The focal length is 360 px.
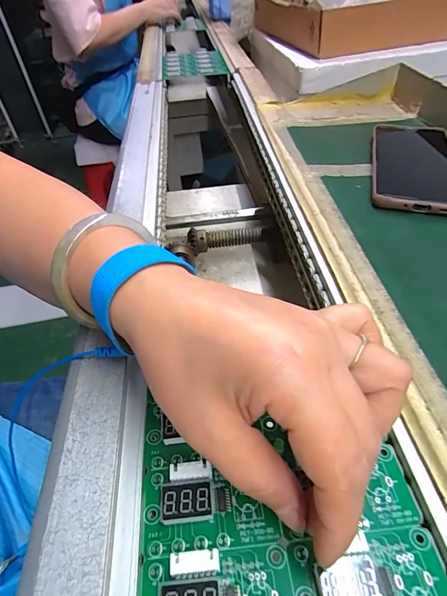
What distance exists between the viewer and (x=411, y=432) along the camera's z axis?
181 mm

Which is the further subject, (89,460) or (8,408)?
(8,408)

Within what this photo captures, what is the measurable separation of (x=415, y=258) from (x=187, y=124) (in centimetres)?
90.4

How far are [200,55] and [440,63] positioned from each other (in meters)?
0.521

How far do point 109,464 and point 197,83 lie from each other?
1148 millimetres

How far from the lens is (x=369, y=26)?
0.534m

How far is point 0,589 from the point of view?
0.274m

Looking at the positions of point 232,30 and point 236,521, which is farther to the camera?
point 232,30

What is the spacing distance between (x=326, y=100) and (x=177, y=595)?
570 millimetres

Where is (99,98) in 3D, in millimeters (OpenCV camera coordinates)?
(-421, -674, 1204)

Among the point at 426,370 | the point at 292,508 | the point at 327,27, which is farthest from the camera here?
the point at 327,27

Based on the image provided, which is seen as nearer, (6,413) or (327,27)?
(6,413)

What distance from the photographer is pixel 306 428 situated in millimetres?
117

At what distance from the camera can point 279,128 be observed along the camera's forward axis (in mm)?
446

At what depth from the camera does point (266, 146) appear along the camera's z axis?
0.434 m

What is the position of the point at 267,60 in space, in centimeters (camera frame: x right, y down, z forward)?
(8.5, -46.6, 70.6)

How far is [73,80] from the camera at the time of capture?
4.028 ft

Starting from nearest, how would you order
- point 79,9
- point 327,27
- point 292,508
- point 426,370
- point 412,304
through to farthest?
point 292,508 < point 426,370 < point 412,304 < point 327,27 < point 79,9

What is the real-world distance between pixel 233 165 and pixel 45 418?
0.969 meters

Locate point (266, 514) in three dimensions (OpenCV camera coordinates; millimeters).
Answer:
(19, 99, 165)

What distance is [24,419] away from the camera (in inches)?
14.43

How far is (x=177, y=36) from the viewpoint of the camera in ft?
4.295

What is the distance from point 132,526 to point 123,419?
0.052 m
